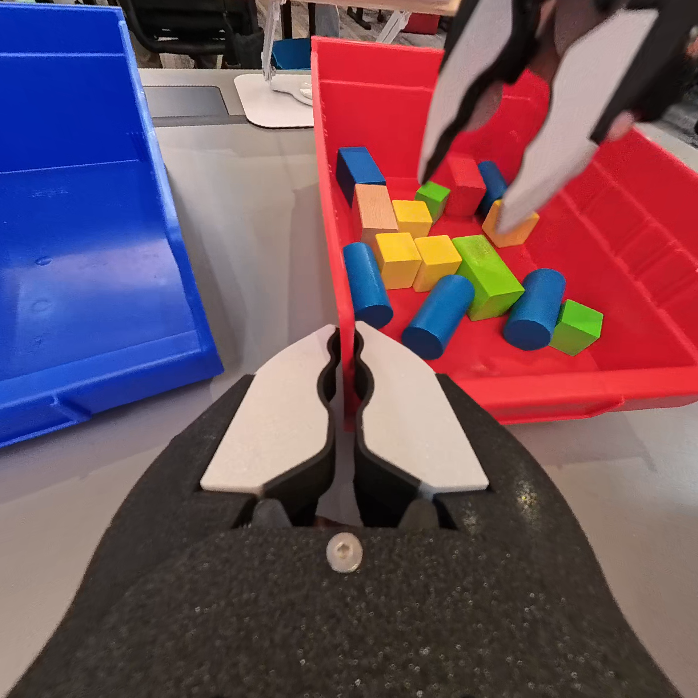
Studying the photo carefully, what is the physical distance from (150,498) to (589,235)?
297 mm

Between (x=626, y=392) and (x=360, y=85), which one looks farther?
(x=360, y=85)

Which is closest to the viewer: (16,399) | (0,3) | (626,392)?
(16,399)

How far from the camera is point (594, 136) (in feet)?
0.429

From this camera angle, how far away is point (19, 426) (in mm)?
125

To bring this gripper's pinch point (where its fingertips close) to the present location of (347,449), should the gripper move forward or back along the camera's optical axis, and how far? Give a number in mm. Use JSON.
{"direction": "forward", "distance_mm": 25}

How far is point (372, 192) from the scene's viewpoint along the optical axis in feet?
0.822

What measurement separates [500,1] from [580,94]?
0.063 m

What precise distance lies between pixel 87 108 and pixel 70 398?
0.280m

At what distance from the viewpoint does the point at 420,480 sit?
64 millimetres

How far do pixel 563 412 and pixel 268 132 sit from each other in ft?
1.367

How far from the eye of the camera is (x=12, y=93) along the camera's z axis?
0.228 metres

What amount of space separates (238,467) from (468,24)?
0.232m

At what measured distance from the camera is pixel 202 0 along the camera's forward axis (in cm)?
112.0

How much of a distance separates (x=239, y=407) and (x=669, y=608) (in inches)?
8.89

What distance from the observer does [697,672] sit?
0.132 metres

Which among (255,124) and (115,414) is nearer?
(115,414)

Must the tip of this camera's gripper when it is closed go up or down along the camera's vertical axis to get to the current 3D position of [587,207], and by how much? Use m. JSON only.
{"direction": "up", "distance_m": 0.098}

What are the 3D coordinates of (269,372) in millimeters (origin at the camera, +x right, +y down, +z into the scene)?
(-26, 8, 96)

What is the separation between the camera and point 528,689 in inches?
1.43

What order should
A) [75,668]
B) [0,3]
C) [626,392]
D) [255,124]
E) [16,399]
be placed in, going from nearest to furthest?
[75,668], [16,399], [626,392], [0,3], [255,124]

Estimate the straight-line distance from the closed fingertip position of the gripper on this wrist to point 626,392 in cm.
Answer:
14.4

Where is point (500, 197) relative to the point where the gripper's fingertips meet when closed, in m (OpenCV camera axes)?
(0.139, -0.128, 0.124)

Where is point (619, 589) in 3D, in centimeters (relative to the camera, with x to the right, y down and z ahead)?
(13.4, 11.9, 14.5)

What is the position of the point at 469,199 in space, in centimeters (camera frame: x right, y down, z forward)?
(11.4, -14.0, 27.5)

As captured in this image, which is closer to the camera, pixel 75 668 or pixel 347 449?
pixel 75 668

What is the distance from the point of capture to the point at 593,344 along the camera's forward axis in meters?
0.218
